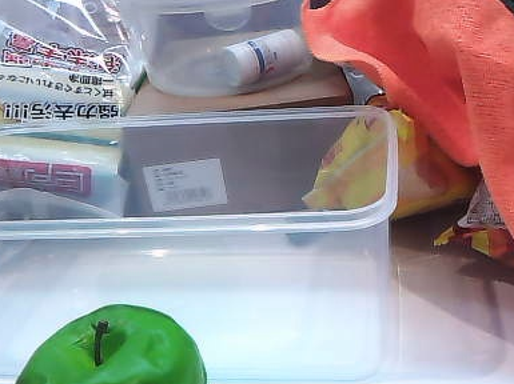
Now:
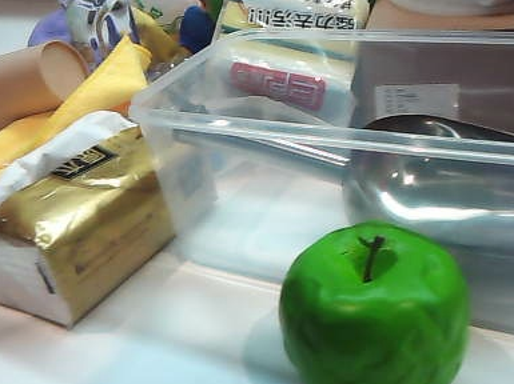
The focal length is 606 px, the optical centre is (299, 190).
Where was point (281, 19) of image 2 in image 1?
[39, 111]
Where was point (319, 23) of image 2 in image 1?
[81, 112]
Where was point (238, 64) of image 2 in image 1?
out of view
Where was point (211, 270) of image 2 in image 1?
out of view
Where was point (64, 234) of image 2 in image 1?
out of view
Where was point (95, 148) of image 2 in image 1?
out of view
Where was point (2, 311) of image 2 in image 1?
out of view
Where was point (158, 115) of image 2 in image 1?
out of view
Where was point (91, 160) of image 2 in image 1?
out of view
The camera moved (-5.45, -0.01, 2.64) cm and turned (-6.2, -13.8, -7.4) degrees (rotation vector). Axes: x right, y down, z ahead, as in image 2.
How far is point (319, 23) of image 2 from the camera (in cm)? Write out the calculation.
In image 1: (81, 112)
Lens distortion: small
With the camera's turn undone = (81, 112) rotated by (6.2, 13.8, 7.4) degrees = (248, 32)
Shift in x = 248 - 319 = -71 px
Pixels from centre = 248 - 299 = -51 px
Depth = (focal length * move right - pixels from centre * move ahead) / shift = (606 * (-5.45) - (-51) * 2.64) / (-71) = (-3302.7 - (-134.64)) / (-71) = -3168.06 / (-71) = 44.6 cm
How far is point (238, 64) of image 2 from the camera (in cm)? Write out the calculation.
In image 1: out of view, so can't triangulate
Estimated depth: about 42.9 cm
